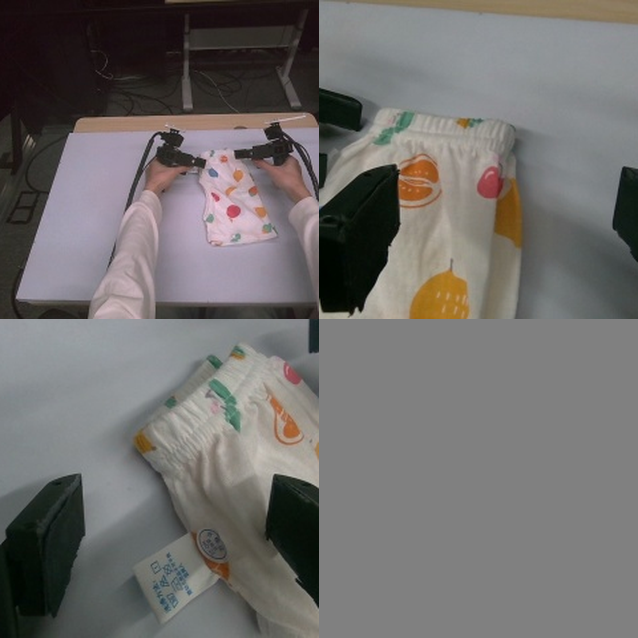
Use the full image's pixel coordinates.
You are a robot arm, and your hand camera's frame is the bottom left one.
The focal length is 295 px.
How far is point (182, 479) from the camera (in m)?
0.12
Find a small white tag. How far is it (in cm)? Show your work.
Location: (174, 576)
Endpoints: (156, 552), (189, 600)
Span in the image = √((189 − 156)² + (600 − 552)²) = 58 px
True span ≈ 2.0 cm
Distance = focal length × true span / span in the image = 295 × 2.0 / 58 = 10.2 cm
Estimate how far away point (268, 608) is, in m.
0.11
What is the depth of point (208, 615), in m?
0.11
